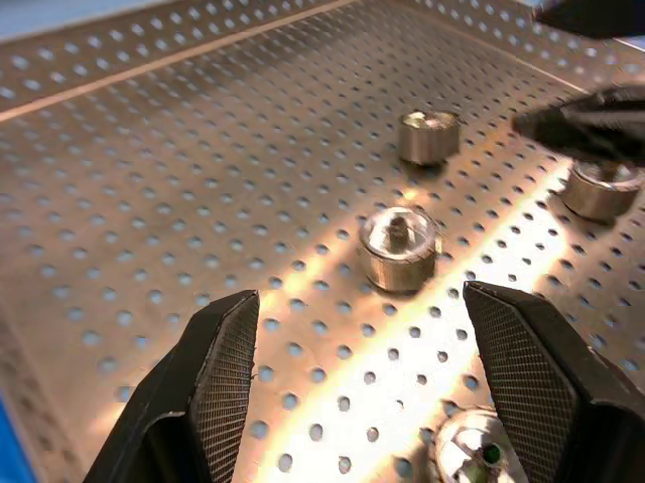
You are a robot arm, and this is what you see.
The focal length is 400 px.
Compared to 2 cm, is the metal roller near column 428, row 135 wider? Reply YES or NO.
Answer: YES
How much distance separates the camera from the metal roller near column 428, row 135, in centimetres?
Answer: ~28.2 cm
